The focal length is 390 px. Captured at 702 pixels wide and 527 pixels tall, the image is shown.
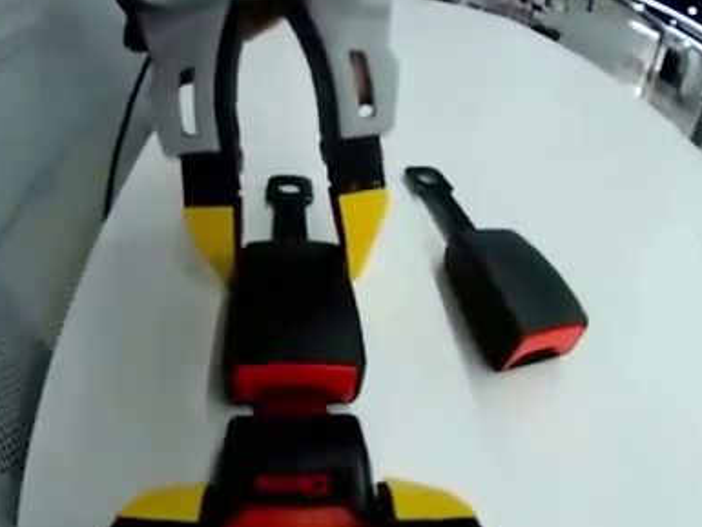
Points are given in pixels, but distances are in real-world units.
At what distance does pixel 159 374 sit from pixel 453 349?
0.134 metres

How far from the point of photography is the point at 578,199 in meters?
0.295

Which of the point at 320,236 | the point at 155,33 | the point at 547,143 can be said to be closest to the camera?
the point at 155,33

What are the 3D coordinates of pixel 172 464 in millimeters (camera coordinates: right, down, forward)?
(-66, 76, 121)

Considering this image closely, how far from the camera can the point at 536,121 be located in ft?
1.344

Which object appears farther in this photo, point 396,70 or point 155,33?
point 396,70

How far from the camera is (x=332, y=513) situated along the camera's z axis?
0.096 meters

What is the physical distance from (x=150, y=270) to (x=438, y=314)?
15.1 centimetres

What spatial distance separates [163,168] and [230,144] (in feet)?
0.479

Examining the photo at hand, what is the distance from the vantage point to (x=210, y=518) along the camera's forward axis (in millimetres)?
80

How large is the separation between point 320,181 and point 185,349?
0.143 metres

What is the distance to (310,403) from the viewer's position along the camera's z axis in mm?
130

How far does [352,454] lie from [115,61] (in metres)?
0.386

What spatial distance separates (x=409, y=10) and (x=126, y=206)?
1.036 m

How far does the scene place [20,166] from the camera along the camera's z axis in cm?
17.7

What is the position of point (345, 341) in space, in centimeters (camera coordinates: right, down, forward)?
(-0.2, 2.8, 13.5)

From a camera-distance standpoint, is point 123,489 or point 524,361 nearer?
point 123,489

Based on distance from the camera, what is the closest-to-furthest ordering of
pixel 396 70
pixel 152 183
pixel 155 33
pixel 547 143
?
1. pixel 155 33
2. pixel 396 70
3. pixel 152 183
4. pixel 547 143

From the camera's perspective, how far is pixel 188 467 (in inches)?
4.78

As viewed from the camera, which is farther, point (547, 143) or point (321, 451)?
point (547, 143)

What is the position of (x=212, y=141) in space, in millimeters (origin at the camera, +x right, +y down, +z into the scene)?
(-51, -48, 136)

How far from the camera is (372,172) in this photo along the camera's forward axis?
6.07 inches

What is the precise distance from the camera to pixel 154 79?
0.119 metres
